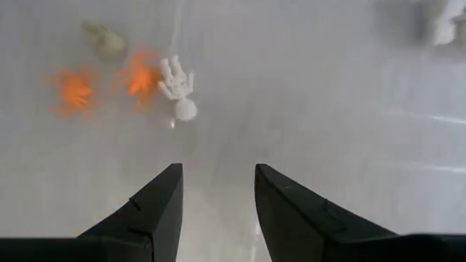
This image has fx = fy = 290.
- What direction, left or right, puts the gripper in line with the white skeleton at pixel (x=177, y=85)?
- Left, I think.
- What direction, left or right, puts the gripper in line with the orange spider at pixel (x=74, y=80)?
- Left, I think.
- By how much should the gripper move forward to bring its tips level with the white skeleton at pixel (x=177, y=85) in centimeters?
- Something like 6.5 cm.
